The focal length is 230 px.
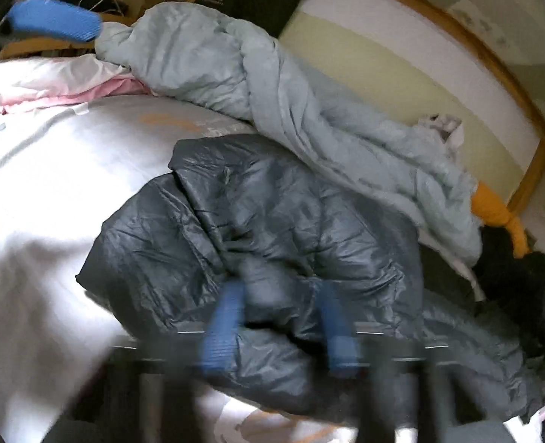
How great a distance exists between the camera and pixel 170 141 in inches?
13.89

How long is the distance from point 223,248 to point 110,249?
0.067 meters

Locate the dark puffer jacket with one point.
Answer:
[272, 240]

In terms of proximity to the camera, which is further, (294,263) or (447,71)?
(447,71)

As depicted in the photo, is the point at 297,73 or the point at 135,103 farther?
the point at 297,73

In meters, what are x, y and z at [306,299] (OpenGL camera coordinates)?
(0.017, -0.038, -0.109)

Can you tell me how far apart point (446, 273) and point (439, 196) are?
31.2 centimetres

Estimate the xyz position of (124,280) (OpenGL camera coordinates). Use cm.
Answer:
(-7.8, -3.1, -10.2)

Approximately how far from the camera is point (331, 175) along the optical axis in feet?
1.749

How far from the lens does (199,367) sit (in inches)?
2.42

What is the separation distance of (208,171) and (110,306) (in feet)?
0.366

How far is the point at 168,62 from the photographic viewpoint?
0.485 meters

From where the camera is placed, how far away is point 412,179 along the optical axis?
588mm

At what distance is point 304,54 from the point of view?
0.809 m

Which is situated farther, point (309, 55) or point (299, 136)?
point (309, 55)

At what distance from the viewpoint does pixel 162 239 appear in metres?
0.121

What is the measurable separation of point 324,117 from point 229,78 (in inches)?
11.45

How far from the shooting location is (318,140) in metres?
0.508
